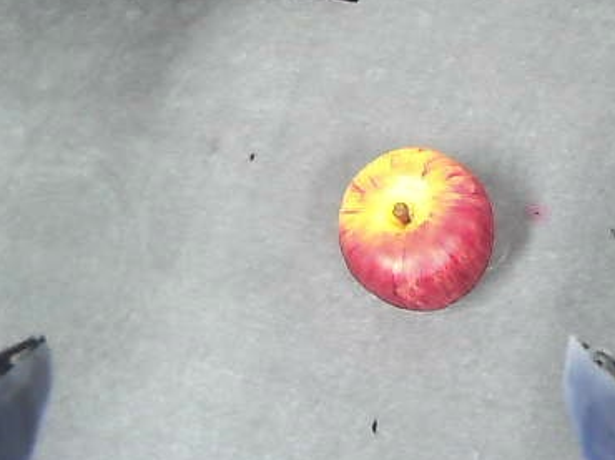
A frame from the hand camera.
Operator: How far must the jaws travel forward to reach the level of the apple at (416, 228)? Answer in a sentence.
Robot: For the fingertips to be even with the apple at (416, 228), the arm must advance 18.2cm.
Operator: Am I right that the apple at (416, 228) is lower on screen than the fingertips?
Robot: No.
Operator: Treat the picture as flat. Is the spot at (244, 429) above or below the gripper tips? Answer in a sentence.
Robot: In the picture, the spot at (244, 429) is below the gripper tips.
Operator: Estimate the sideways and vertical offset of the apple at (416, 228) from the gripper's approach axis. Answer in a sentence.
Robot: Aligning the claw with the apple at (416, 228) in the gripper frame takes 3.9cm to the right and 5.0cm down.
